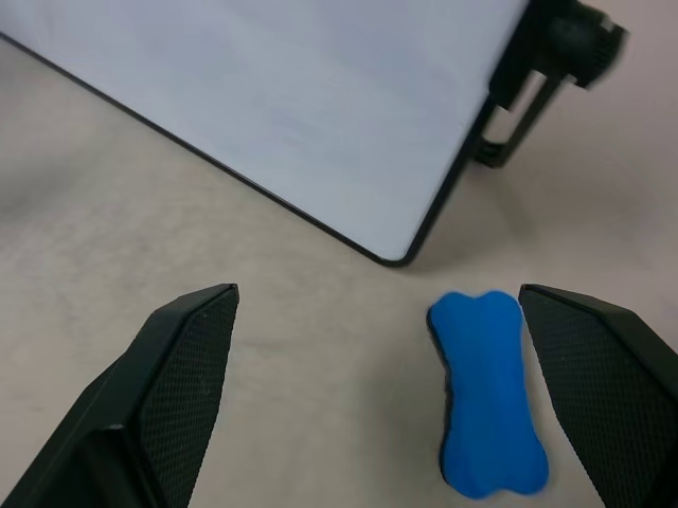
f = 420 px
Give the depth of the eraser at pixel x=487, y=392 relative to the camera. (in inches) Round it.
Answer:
It's 6 in away.
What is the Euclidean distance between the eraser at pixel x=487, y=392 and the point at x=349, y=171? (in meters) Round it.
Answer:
0.10 m
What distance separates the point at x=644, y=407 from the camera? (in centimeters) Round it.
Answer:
Maybe 6 cm.
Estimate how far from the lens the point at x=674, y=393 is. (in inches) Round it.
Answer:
Maybe 2 in.
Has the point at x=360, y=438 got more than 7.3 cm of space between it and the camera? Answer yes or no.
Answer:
yes
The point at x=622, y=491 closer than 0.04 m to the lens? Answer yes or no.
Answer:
no
